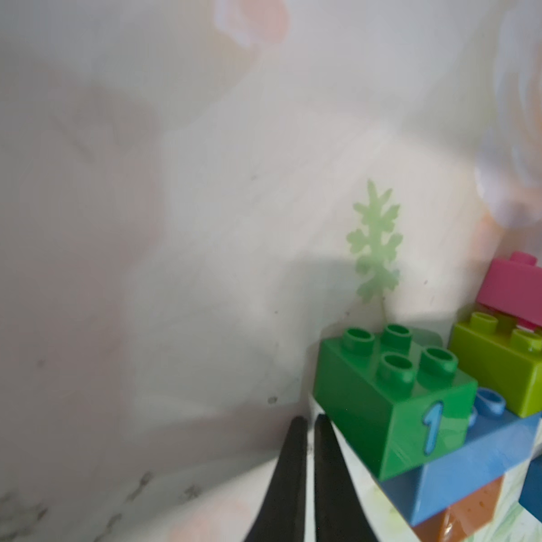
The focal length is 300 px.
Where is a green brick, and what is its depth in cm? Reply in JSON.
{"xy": [519, 362], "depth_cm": 10.4}
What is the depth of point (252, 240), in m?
0.08
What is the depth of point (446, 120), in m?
0.10
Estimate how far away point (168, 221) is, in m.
0.07
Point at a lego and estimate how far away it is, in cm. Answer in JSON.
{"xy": [393, 390], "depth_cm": 7.3}
